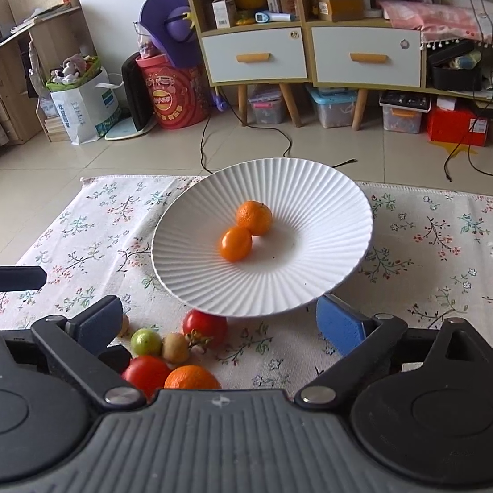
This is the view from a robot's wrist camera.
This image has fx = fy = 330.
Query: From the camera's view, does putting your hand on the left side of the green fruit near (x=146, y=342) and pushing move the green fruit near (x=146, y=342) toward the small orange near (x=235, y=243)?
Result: Yes
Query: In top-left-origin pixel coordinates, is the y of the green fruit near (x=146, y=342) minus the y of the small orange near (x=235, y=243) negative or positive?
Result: Positive
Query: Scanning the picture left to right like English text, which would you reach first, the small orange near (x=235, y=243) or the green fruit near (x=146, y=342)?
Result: The green fruit
